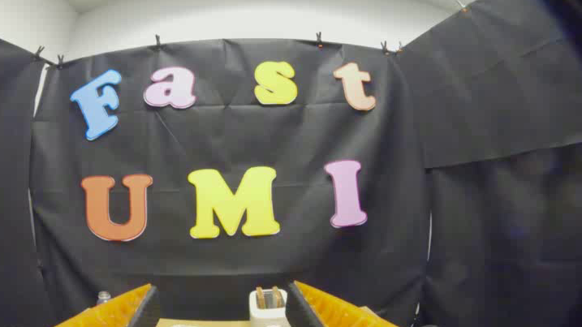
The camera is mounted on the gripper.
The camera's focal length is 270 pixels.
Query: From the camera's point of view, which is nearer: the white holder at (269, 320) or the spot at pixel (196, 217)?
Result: the white holder at (269, 320)
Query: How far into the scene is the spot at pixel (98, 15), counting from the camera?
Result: 1220 mm
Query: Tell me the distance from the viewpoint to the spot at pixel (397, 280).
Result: 1048 mm
